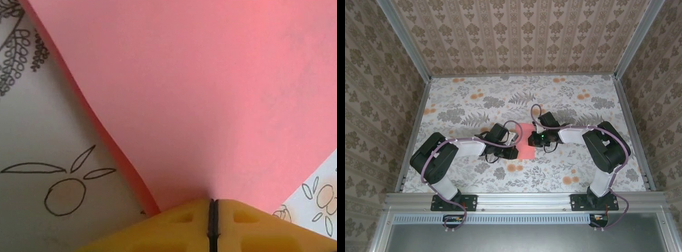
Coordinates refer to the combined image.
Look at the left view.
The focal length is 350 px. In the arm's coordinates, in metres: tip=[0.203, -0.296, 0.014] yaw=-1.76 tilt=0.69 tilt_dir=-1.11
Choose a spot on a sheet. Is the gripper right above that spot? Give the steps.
Sheet: at (203, 51)
Where the gripper would land: (207, 213)
Error right in the image ≈ -0.003 m
Error up in the image ≈ 0.044 m
Image right, in the arm's axes = (cos(yaw), sin(yaw)) = (cos(-1.76), sin(-1.76)) = (-0.188, -0.982)
Image up, in the arm's axes = (-sin(yaw), cos(yaw)) = (0.982, -0.188)
Move = error right × image right + error up × image up = -0.003 × (-0.188, -0.982) + 0.044 × (0.982, -0.188) = (0.044, -0.005) m
New position = tip + move = (0.203, -0.296) + (0.044, -0.005) = (0.247, -0.301) m
Distance to move = √(0.044² + (-0.005)²) = 0.044 m
Lined up (within 0.02 m)? 0.044 ≥ 0.02, so no
